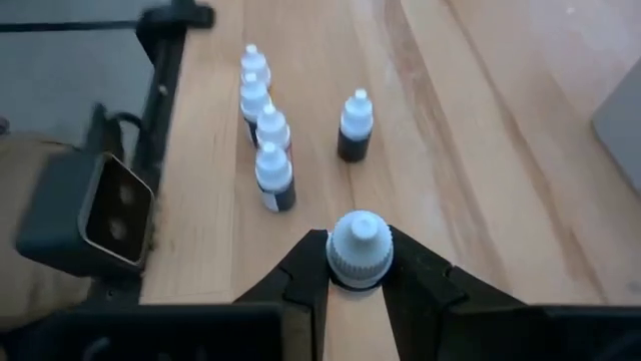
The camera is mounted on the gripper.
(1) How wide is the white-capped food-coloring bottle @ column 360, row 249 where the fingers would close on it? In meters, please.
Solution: 0.018 meters
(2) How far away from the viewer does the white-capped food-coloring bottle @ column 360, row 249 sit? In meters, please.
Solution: 0.081 meters
